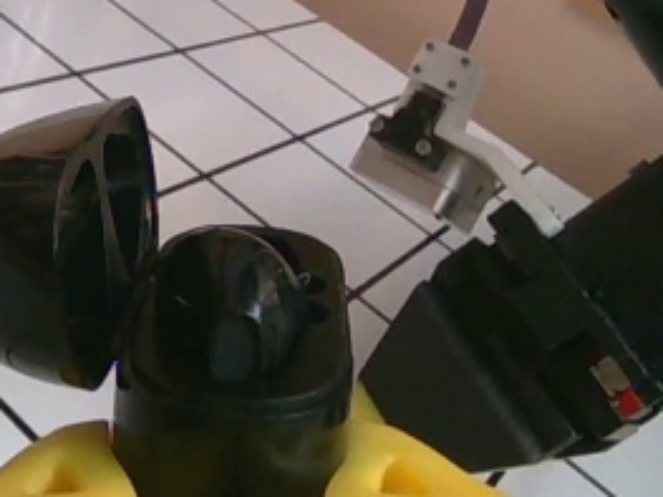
### the spot at pixel (344, 354) vs the spot at pixel (475, 304), which is further away
spot at pixel (475, 304)

### Report the depth value at the black charging case near (230, 402). I need it in centimeters. Leave out the unit.
7.9

### Determine the distance from the black charging case near (230, 402) to the spot at pixel (344, 354). I need it in centimeters. Leave out the unit.
1.2

### What's the range from the camera to the spot at pixel (359, 493), in centimeters? Leave out the unit.
7.8

### Q: distance between the spot at pixel (316, 319) and the spot at pixel (230, 263), in centimeters? Leave out the unit.
1.1

### What's the range from the camera to the spot at pixel (316, 319), in centimeters? Leave out the unit.
9.1

### Does the camera see the spot at pixel (583, 387) at a greater distance than the spot at pixel (230, 263)? Return a boolean.
True

### Straight-line distance, the spot at pixel (475, 304) to the spot at pixel (235, 210), in centimeters? Leave out the unit.
21.8

